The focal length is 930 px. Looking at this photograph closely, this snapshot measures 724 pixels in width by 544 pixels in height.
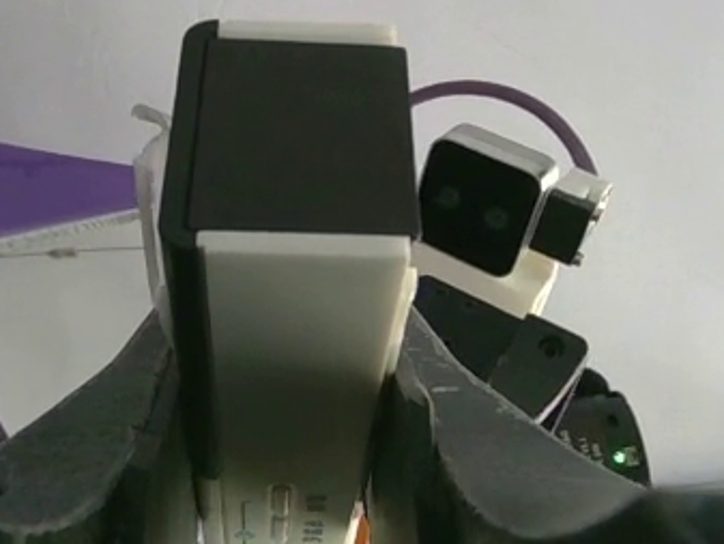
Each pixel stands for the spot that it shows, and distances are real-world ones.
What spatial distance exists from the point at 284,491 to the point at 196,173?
55 mm

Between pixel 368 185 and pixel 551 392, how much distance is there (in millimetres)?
212

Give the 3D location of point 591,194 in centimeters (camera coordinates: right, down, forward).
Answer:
(7.7, -2.7, 31.8)

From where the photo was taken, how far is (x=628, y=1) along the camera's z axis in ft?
2.56

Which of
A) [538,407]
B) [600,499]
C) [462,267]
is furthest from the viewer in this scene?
[462,267]

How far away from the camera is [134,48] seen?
2.376ft

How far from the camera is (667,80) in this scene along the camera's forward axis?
0.81m

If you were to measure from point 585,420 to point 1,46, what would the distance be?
55.2cm

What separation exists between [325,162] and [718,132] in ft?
2.71

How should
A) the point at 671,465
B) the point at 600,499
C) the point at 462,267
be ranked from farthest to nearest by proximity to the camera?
the point at 671,465 → the point at 462,267 → the point at 600,499

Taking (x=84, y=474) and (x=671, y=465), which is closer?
(x=84, y=474)

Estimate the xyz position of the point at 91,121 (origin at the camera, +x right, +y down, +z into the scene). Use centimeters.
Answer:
(-22.3, -12.4, 73.9)

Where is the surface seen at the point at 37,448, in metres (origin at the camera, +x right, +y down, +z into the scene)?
(-0.029, 0.016, 0.082)

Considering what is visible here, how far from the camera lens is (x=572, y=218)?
1.043ft

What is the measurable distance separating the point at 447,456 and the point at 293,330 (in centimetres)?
2.0

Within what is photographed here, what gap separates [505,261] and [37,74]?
520mm

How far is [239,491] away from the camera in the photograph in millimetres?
124

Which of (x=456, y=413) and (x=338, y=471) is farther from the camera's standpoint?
(x=338, y=471)

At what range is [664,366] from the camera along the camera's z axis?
0.92 meters

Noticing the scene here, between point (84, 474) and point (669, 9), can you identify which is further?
point (669, 9)

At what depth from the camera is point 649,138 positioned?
830 millimetres

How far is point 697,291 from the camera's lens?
89.7cm

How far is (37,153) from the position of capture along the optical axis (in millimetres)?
603
